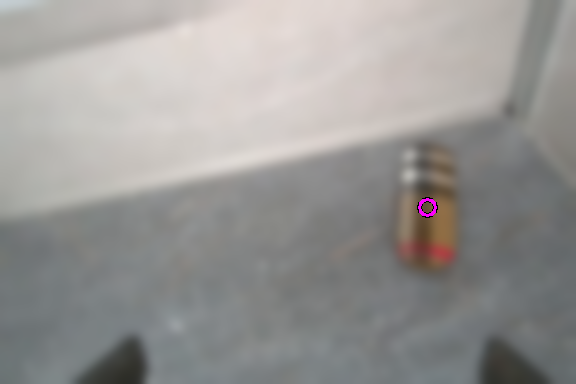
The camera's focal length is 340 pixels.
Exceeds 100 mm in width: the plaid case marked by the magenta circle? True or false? False.
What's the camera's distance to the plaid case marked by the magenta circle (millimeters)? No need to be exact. 358 mm or so.
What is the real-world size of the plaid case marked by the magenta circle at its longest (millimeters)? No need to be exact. My estimate is 141 mm.
